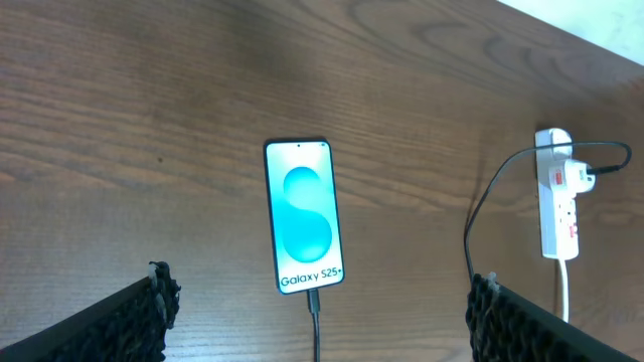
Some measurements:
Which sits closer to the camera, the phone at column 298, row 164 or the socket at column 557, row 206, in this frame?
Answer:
the phone
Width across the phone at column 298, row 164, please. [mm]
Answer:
73 mm
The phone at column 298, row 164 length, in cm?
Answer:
15.8 cm
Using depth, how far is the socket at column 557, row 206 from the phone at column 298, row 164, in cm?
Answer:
41.8 cm
